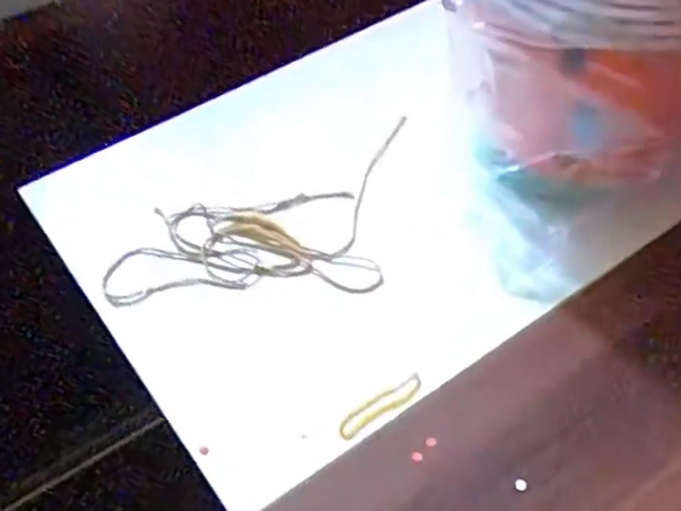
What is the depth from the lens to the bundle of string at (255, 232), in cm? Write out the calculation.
Edge pixels: (103, 295), (407, 118)
True size across the line of sight ~ 22.8 cm
Size in the image = sqrt((407 - 103)**2 + (295 - 118)**2) = 352 px
Focal length ~ 730 px
Distance = focal length * true size / size in the image = 730 * 22.8 / 352 = 47.3 cm
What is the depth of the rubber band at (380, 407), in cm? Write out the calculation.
Edge pixels: (338, 433), (421, 379)
True size across the line of sight ~ 5.3 cm
Size in the image = sqrt((421 - 338)**2 + (433 - 379)**2) = 99 px
Distance = focal length * true size / size in the image = 730 * 5.3 / 99 = 39.1 cm
